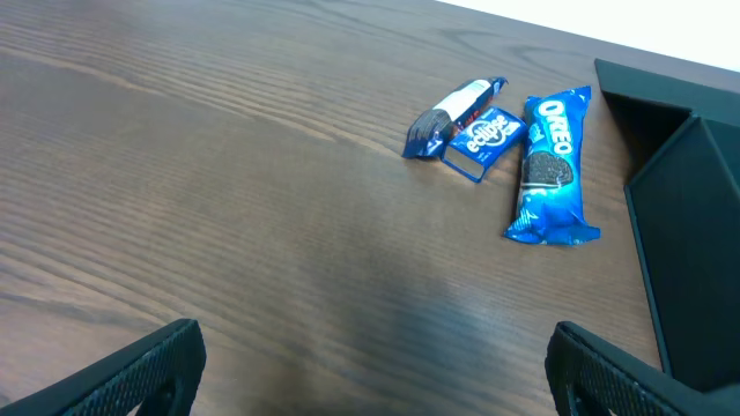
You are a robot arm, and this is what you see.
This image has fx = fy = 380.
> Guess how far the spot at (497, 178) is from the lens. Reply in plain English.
12.3 inches.
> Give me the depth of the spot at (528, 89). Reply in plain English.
Somewhere near 16.1 inches.
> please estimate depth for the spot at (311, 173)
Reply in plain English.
11.5 inches or so.
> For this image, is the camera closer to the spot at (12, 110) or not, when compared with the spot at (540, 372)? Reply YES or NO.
NO
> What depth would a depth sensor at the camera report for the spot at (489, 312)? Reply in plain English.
Looks like 9.2 inches.
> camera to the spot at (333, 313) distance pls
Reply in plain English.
Roughly 8.8 inches from the viewpoint.
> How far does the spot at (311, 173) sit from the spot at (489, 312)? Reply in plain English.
Around 6.4 inches, point to point.
